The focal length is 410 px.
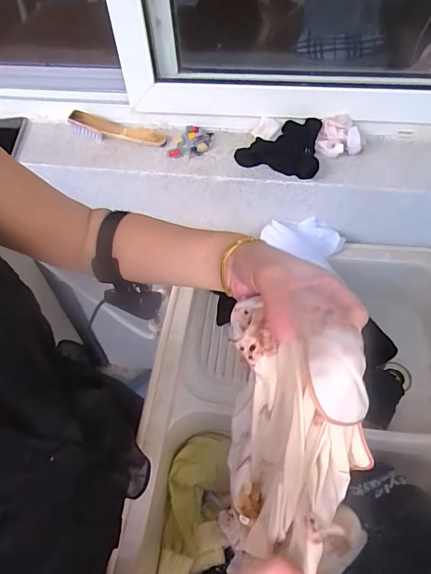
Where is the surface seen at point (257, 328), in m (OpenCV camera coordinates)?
(0.033, 0.033, 0.323)

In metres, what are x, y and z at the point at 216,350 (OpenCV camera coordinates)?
(0.002, 0.116, 0.754)

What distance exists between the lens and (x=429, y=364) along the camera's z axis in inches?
31.00

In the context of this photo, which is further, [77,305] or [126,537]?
[77,305]

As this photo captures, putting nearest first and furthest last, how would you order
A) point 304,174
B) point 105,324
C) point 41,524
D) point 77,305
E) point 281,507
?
point 41,524 < point 281,507 < point 304,174 < point 77,305 < point 105,324

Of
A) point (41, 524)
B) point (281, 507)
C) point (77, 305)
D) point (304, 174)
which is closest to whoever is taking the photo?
point (41, 524)

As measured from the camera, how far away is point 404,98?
2.403ft

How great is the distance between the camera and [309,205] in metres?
0.791

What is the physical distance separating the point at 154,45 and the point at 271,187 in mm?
337

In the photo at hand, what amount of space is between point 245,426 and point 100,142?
2.144 ft

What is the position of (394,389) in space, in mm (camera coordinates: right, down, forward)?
(312, 179, 720)

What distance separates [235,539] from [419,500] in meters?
0.290

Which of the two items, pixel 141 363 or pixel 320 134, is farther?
pixel 141 363

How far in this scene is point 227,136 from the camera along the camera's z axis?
2.779 feet

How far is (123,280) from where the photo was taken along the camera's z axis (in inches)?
17.84

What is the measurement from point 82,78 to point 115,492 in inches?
31.94

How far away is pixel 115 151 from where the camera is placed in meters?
0.846

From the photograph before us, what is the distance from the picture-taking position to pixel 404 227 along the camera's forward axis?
2.587ft

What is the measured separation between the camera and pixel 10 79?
2.975 feet

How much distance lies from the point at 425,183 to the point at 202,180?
1.320 ft

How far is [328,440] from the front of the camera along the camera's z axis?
0.296m

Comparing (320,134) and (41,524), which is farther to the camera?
(320,134)

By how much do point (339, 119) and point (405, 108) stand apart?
116 mm
